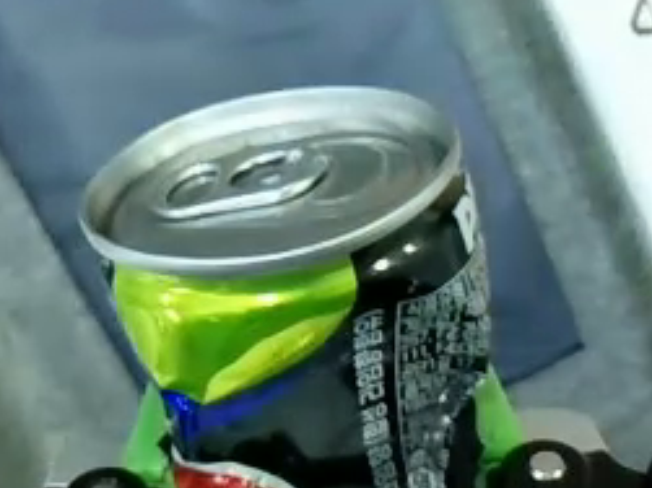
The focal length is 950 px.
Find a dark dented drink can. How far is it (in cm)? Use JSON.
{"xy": [287, 237], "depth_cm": 11.8}
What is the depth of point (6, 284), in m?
0.327
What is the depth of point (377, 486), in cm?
12.3
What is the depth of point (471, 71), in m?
0.306
